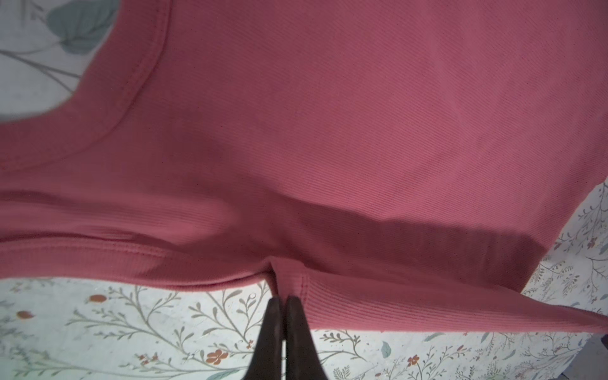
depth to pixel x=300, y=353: 2.5 inches.
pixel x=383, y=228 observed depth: 6.5 inches.
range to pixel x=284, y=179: 5.2 inches.
